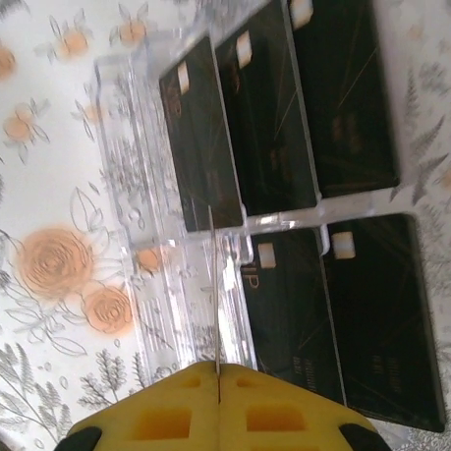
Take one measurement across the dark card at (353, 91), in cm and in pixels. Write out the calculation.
True size ~ 3.0 cm
Endpoints: (305, 99), (385, 87)
Size in the image = sqrt((385 - 305)**2 + (99 - 87)**2) = 81 px
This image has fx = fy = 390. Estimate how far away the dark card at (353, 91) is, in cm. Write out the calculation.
Depth = focal length * true size / size in the image = 390 * 3.0 / 81 = 14.4 cm
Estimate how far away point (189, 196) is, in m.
0.202
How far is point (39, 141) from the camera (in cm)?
21.6
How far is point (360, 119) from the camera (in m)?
0.143
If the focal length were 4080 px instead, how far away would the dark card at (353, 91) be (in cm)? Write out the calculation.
Depth = focal length * true size / size in the image = 4080 * 3.0 / 81 = 151.1 cm
